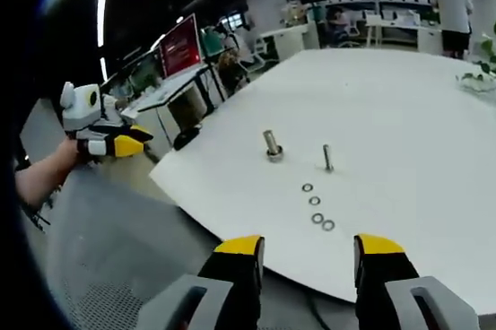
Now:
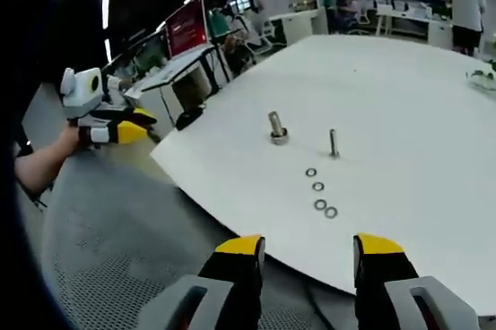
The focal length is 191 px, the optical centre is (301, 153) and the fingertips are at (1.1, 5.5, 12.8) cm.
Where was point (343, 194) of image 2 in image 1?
[340, 206]
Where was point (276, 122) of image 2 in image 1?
[271, 140]
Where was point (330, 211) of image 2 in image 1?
[328, 224]
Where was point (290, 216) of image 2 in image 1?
[288, 231]
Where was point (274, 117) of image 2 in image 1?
[269, 135]
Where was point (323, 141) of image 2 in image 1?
[317, 156]
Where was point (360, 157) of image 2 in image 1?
[354, 168]
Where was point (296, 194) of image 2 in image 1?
[293, 209]
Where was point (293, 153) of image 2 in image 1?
[289, 170]
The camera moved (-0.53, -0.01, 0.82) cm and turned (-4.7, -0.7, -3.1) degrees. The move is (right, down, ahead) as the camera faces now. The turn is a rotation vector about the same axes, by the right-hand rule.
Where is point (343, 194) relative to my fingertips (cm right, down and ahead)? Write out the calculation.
In image 1: (340, 206)
Lens distortion: small
Corrected for the turn = (340, 206) rotated by (4.7, 0.7, 3.1) degrees = (339, 192)
Shift in x = 339 − 343 = -4 px, too small to triangulate
Depth ≈ 28.1 cm
Right of the camera ≈ 6.5 cm
Down from the camera ≈ 6.2 cm
From the fingertips = (right, down, depth) − fingertips = (6.5, 6.2, 28.1) − (1.1, 5.5, 12.8) = (5.4, 0.7, 15.3) cm
Between the fingers? no
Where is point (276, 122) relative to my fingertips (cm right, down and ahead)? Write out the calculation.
In image 1: (271, 140)
Lens distortion: small
Corrected for the turn = (271, 140) rotated by (4.7, 0.7, 3.1) degrees = (274, 123)
Shift in x = 274 − 276 = -2 px, too small to triangulate
Depth ≈ 35.7 cm
Right of the camera = (x − centre x) × depth / focal length = (276 − 301) × 35.7 / 191 = -4.7 cm
Down from the camera = (y − centre y) × depth / focal length = (122 − 153) × 35.7 / 191 = -5.8 cm
From the fingertips = (right, down, depth) − fingertips = (-4.7, -5.8, 35.7) − (1.1, 5.5, 12.8) = (-5.8, -11.3, 22.9) cm
Between the fingers? no
